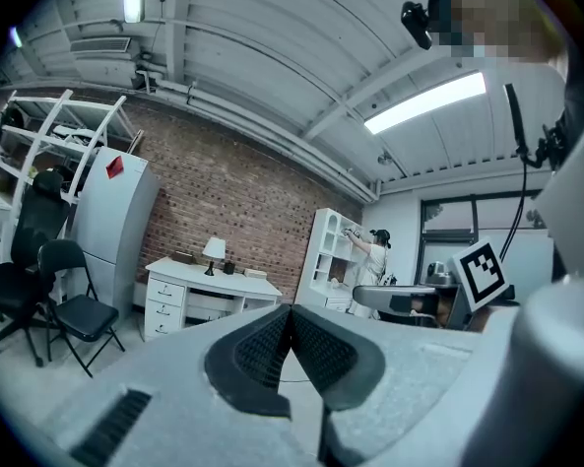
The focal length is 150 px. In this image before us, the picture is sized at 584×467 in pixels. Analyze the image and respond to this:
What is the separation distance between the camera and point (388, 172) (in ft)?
7.941

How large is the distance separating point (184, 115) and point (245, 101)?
33.07 inches

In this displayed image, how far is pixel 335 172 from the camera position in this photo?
7.429ft

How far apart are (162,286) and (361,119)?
2603mm

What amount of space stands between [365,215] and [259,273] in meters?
2.575

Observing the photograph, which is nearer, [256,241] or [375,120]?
[375,120]

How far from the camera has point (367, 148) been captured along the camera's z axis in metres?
2.018

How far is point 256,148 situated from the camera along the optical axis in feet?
6.302

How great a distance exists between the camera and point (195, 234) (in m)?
1.546

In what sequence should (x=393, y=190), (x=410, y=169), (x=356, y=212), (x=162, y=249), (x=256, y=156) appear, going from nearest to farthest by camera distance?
(x=162, y=249)
(x=256, y=156)
(x=410, y=169)
(x=393, y=190)
(x=356, y=212)

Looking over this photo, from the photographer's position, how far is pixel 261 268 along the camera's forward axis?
6.427ft

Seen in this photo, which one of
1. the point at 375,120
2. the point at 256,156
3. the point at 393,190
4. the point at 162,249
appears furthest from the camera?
the point at 393,190

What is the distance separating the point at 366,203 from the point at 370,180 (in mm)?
497

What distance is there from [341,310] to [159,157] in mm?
2963

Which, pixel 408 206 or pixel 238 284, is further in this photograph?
pixel 408 206

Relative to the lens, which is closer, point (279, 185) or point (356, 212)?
point (279, 185)

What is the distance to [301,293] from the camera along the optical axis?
208.1 cm

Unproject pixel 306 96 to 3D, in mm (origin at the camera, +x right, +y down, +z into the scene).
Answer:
(183, -1658, 1404)

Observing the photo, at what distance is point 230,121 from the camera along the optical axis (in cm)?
152.9

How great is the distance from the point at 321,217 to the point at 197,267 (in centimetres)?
178.0

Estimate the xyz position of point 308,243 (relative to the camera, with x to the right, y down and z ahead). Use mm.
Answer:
(266, 165, 2351)

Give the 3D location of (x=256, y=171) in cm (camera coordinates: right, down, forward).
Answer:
(-48.6, -84.8, 192.4)

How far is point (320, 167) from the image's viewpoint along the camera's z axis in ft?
7.338
